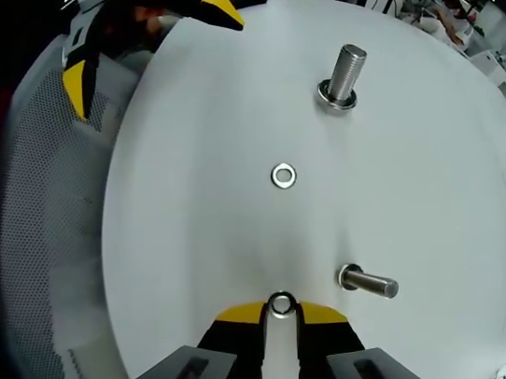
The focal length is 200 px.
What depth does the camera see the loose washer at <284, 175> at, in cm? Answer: 14.5cm.
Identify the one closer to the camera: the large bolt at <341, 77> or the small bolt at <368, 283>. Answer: The small bolt.
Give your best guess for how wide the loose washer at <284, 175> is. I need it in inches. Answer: 0.8in.
